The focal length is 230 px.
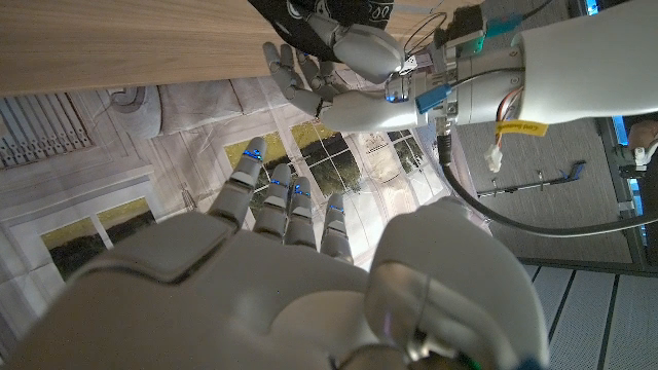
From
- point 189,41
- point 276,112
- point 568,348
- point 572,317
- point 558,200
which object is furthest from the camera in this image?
point 558,200

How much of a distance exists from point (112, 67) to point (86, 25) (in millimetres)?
101

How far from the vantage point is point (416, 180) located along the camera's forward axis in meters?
0.84

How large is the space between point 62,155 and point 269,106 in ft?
1.43

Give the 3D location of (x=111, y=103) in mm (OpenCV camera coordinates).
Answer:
(-473, -178, 489)

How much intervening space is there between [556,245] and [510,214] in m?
0.35

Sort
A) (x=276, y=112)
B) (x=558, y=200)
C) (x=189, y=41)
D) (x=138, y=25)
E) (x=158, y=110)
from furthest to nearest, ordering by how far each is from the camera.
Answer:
(x=558, y=200) → (x=276, y=112) → (x=158, y=110) → (x=189, y=41) → (x=138, y=25)

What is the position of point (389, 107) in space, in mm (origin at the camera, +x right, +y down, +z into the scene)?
(55, -77, 221)

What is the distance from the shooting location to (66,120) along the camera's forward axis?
45.2cm

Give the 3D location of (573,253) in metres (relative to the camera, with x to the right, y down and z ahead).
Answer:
(1.760, 0.407, 1.676)

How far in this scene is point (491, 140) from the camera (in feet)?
5.99

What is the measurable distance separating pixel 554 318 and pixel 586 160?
0.95 meters

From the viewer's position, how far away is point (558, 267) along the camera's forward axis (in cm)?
175.9

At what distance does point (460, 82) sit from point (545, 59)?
5.5cm

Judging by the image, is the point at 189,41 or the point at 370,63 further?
the point at 189,41

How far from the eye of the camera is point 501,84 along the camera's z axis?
0.613 ft

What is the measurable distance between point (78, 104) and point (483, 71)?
69.9 cm

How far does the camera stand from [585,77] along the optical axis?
0.16 metres

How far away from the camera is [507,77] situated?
184mm

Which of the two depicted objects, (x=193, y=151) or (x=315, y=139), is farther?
(x=315, y=139)

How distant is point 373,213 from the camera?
2.357 ft

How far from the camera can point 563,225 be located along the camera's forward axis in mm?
1648
